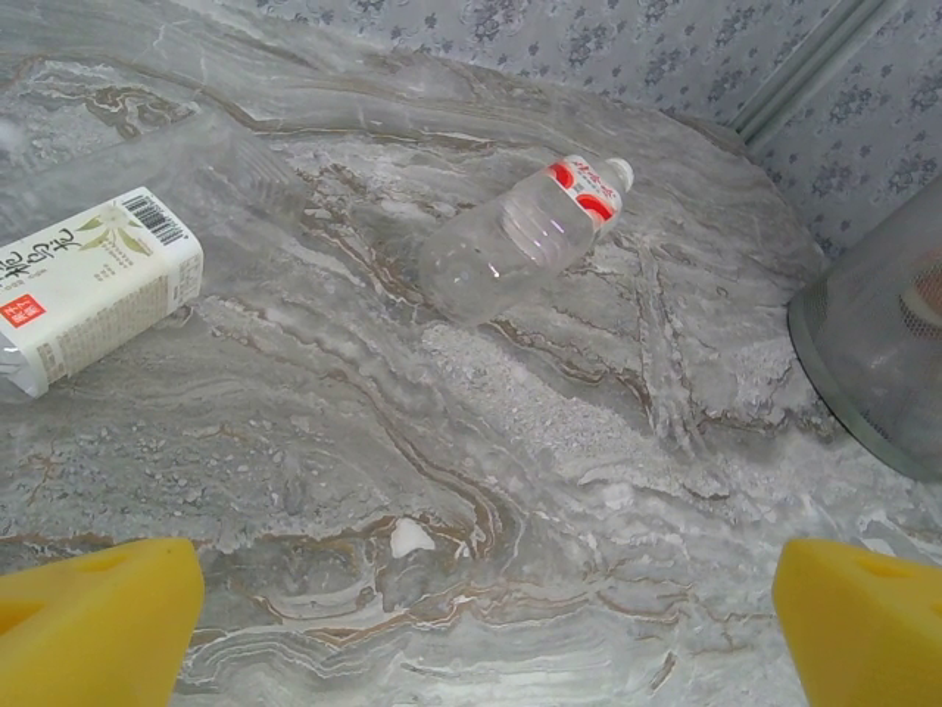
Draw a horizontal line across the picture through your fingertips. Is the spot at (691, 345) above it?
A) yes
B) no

A) yes

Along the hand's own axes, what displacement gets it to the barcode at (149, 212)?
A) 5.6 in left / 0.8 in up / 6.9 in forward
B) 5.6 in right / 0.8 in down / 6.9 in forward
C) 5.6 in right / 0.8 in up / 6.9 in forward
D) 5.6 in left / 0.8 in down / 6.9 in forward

A) 5.6 in left / 0.8 in up / 6.9 in forward

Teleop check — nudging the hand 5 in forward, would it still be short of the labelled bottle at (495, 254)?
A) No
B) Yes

B) Yes

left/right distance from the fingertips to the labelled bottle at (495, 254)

0.2 in right

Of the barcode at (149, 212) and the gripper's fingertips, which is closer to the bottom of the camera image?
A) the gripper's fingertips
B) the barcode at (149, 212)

A) the gripper's fingertips

